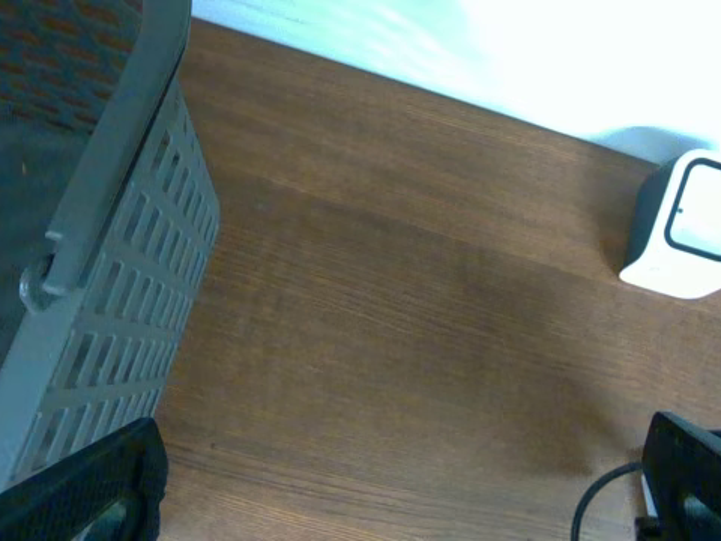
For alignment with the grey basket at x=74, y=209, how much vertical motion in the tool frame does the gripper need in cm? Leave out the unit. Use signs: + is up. +1.6
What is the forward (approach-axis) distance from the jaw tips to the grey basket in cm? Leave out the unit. 9.5
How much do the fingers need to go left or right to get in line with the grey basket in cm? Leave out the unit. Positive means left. +12.0
